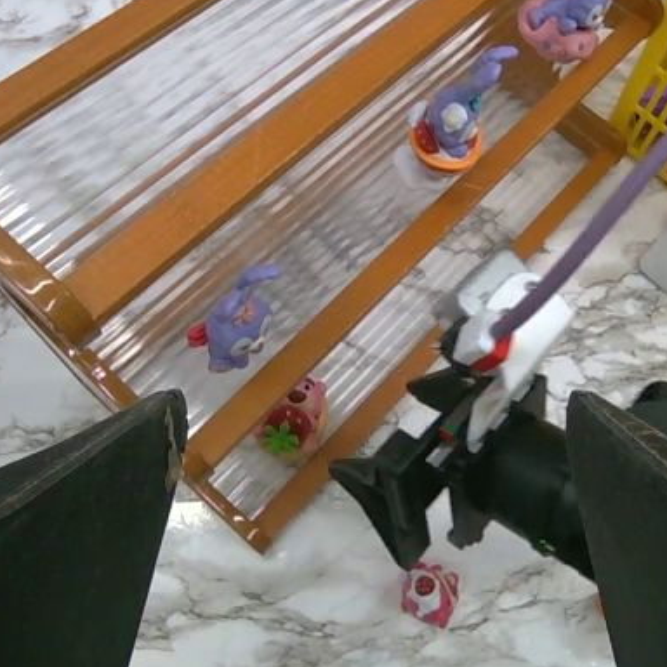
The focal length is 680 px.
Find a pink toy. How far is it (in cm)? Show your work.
Location: (429, 591)
Edges: (403, 583), (456, 603)
Apparent span = sqrt((456 - 403)**2 + (603 - 583)**2) = 57 px
Actual span ~ 4.1 cm
Distance = focal length * actual span / apparent span = 680 * 4.1 / 57 = 48.9 cm
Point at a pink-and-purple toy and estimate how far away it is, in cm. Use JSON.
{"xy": [570, 13], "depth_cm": 47.2}
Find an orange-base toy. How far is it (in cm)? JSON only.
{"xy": [454, 115], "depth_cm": 38.2}
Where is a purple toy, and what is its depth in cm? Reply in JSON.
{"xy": [238, 320], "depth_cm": 33.3}
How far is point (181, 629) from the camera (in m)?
0.47
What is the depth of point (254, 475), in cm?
50.9
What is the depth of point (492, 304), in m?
0.28
